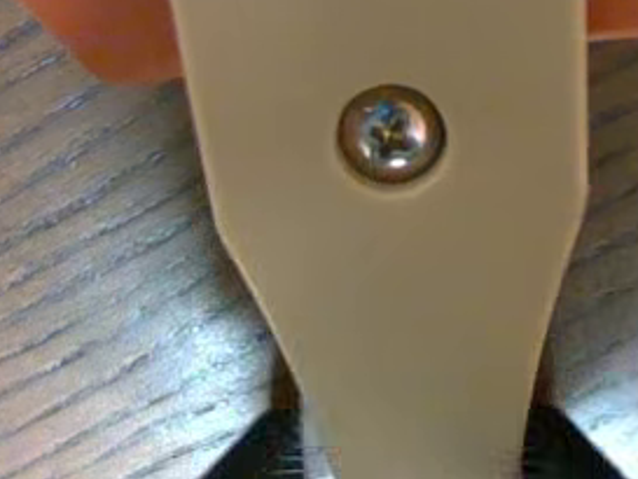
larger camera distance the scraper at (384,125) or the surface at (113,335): the surface at (113,335)
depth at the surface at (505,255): 6.6cm
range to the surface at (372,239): 6.7cm
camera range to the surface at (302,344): 7.3cm
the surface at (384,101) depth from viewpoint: 6.0cm
